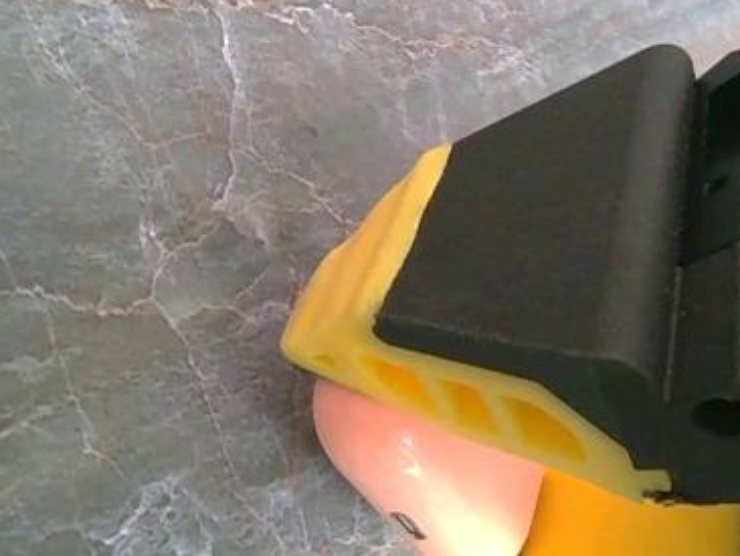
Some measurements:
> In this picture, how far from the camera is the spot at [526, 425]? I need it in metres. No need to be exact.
0.10 m
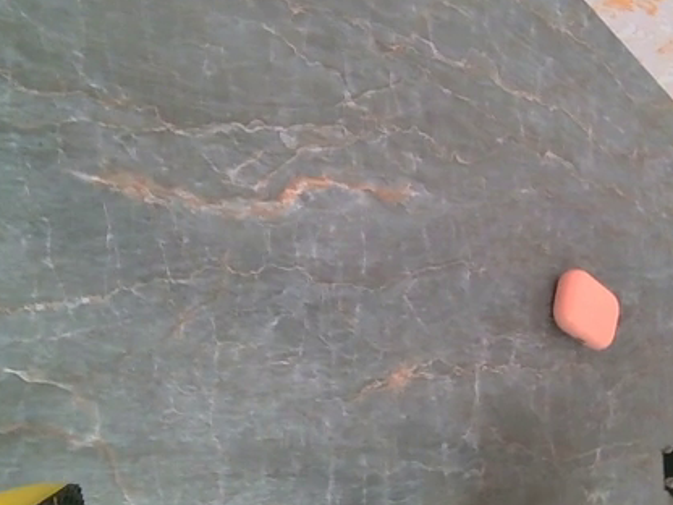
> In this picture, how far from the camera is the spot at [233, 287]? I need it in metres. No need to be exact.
0.29 m
